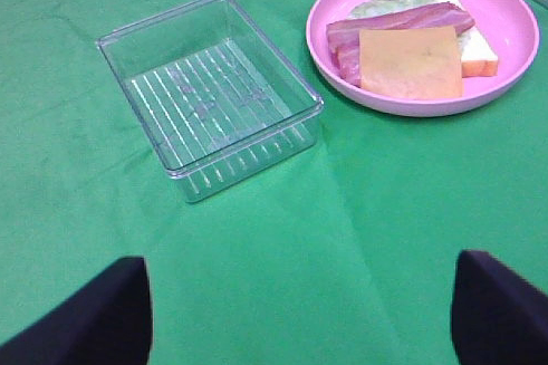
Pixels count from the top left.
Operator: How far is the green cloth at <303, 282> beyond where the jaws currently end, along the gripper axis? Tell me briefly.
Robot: Looks like 22.7 centimeters.
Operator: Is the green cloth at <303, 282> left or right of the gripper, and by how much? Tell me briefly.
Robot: About 0.6 centimeters to the right, I think.
